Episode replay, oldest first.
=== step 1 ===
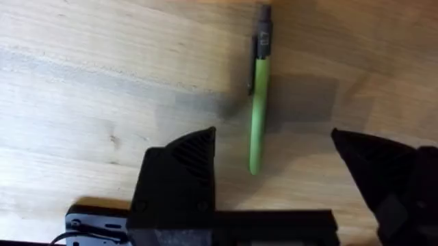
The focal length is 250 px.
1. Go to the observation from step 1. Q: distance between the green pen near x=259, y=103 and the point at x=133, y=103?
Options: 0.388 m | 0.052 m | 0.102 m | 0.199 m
0.102 m
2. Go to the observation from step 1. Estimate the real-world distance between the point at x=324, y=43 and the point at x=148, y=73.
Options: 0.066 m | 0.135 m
0.135 m
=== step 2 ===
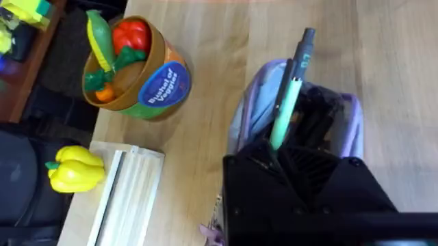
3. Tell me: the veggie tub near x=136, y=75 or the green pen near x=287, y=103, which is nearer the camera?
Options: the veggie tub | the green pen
the green pen
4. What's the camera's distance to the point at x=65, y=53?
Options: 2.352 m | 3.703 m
2.352 m
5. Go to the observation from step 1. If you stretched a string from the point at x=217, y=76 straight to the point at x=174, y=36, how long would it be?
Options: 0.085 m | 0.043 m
0.043 m
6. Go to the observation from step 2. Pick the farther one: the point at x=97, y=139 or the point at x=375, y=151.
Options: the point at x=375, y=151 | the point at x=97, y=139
the point at x=97, y=139
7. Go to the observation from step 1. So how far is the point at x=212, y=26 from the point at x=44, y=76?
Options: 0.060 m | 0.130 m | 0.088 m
0.130 m
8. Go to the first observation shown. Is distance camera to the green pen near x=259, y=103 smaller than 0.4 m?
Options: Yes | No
Yes
